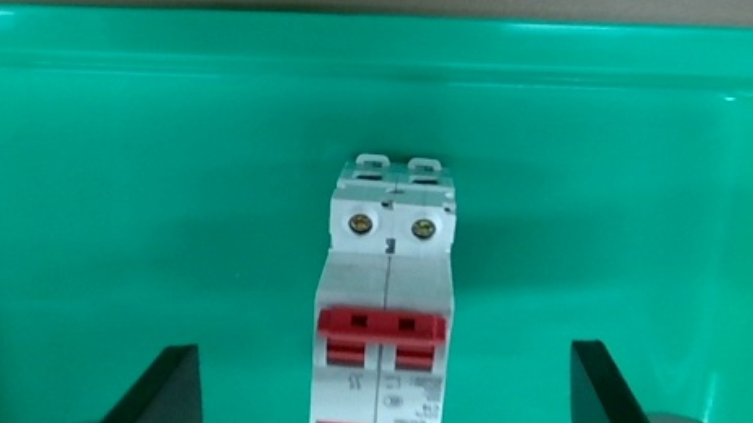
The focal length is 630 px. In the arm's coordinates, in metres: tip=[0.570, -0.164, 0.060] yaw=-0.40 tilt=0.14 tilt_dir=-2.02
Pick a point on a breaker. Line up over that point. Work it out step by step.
Breaker: at (384, 288)
Spot straight below the gripper: (385, 353)
Gap right in the picture ≈ 0.000 m
Gap up in the picture ≈ 0.015 m
Picture right, in the arm's axes = (cos(yaw), sin(yaw)) = (cos(-0.40), sin(-0.40)) = (0.921, -0.389)
Picture up, in the arm's axes = (-sin(yaw), cos(yaw)) = (0.389, 0.921)
Move = gap right * picture right + gap up * picture up = 0.000 * (0.921, -0.389) + 0.015 * (0.389, 0.921) = (0.006, 0.014) m
Goal = tip + move = (0.570, -0.164) + (0.006, 0.014) = (0.576, -0.150) m
Length of the move = sqrt(0.006^2 + 0.014^2) = 0.015 m
Lined up before the move (within 0.02 m)? 0.015 < 0.02, so yes
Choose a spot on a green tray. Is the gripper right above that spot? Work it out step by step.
Green tray: at (121, 171)
Spot straight below the gripper: (385, 353)
Gap right in the picture ≈ -0.095 m
Gap up in the picture ≈ 0.029 m
Picture right, in the arm's axes = (cos(yaw), sin(yaw)) = (cos(-0.40), sin(-0.40)) = (0.921, -0.389)
Picture up, in the arm's axes = (-sin(yaw), cos(yaw)) = (0.389, 0.921)
Move = gap right * picture right + gap up * picture up = -0.095 * (0.921, -0.389) + 0.029 * (0.389, 0.921) = (-0.076, 0.064) m
Goal = tip + move = (0.570, -0.164) + (-0.076, 0.064) = (0.494, -0.100) m
Length of the move = sqrt((-0.076)^2 + 0.064^2) = 0.099 m
Lined up (within 0.02 m)? 0.099 >= 0.02, so no
